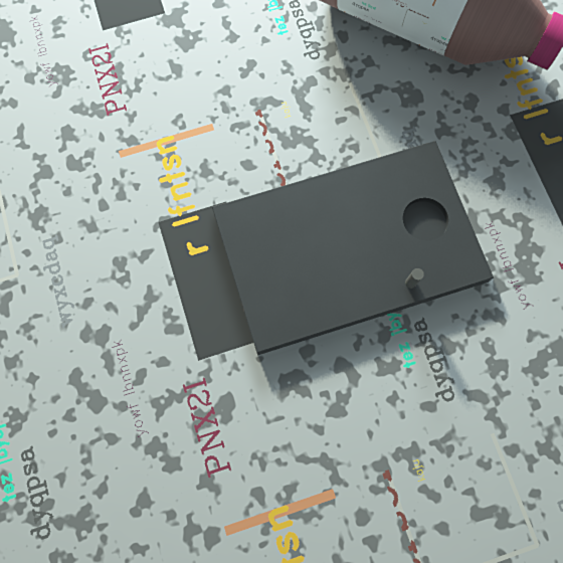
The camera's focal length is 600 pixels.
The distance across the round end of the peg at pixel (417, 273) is 6 mm.
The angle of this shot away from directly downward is 15 degrees.
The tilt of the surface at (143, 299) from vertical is 90 degrees.
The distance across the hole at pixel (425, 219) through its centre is 27 mm.
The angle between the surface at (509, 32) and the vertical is 31 degrees.
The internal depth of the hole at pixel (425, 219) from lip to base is 6 mm.
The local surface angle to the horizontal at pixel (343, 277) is 0 degrees.
